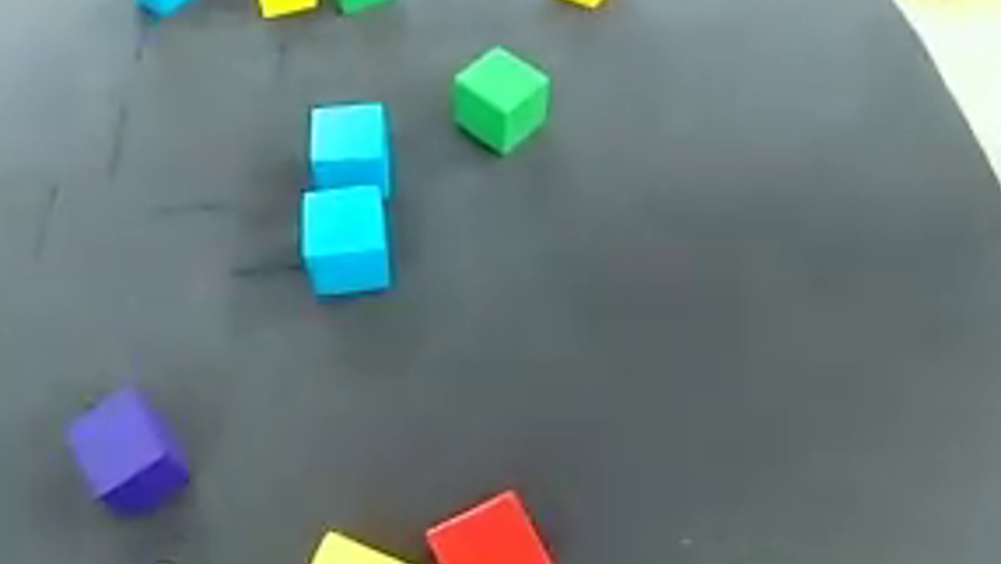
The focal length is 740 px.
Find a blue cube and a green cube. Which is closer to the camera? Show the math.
Blue cube: pixel (348, 229), depth ≈ 27.3 cm
Green cube: pixel (502, 96), depth ≈ 30.1 cm
Comparison: 27.3 < 30.1
Answer: blue cube
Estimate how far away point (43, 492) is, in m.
0.257
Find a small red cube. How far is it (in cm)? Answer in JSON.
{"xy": [495, 558], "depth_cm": 21.7}
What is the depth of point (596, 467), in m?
0.258
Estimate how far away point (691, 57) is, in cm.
35.3
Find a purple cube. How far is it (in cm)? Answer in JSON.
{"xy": [120, 439], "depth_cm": 23.6}
